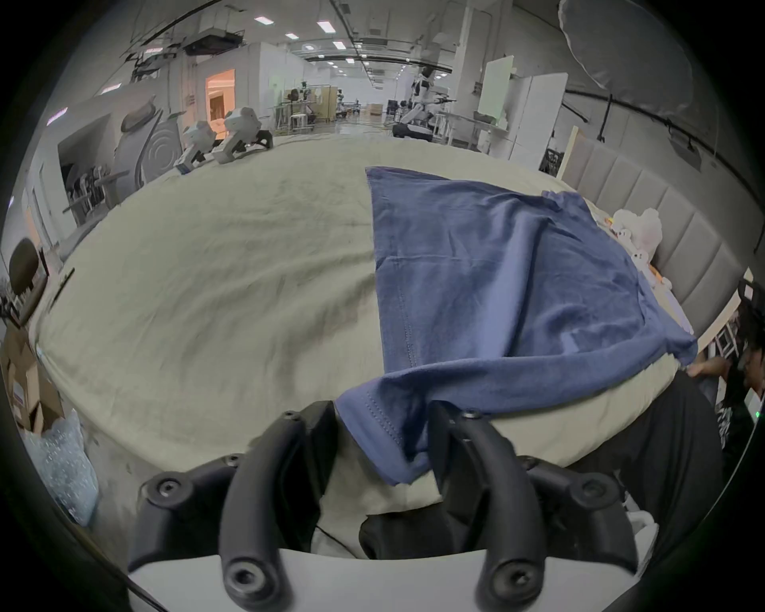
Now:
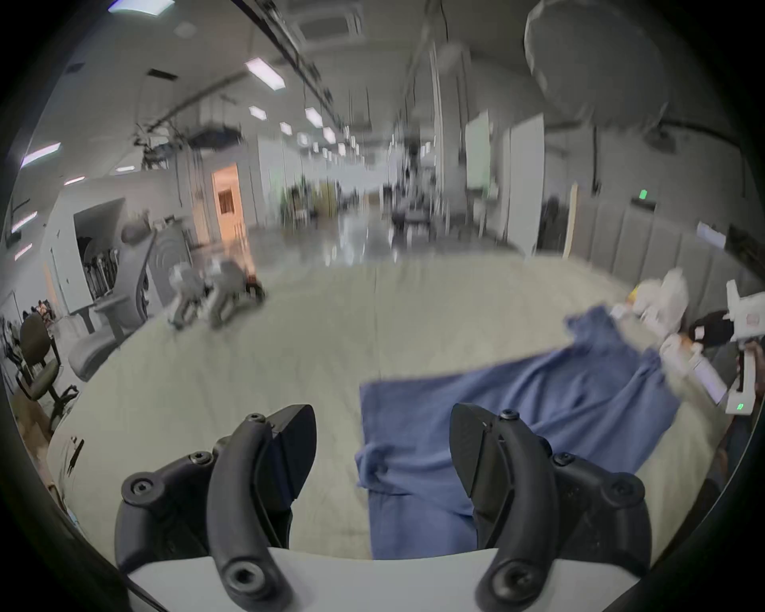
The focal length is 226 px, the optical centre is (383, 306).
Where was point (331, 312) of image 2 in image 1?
[337, 150]
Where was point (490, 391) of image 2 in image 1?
[469, 193]
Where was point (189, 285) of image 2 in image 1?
[203, 135]
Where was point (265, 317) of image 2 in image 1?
[275, 154]
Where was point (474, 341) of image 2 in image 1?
[458, 176]
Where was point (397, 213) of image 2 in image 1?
[399, 123]
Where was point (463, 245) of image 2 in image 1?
hidden
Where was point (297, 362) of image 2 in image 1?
[307, 165]
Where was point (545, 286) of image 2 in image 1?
[528, 180]
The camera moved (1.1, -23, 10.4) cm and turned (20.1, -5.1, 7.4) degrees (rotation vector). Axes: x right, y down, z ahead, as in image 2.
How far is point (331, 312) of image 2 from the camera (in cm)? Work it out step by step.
Same point in image 1: (337, 150)
Lens distortion: too large to triangulate
Estimated depth ≈ 56.2 cm
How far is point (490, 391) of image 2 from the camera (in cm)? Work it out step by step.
Same point in image 1: (469, 193)
Lens distortion: too large to triangulate
Estimated depth ≈ 31.3 cm
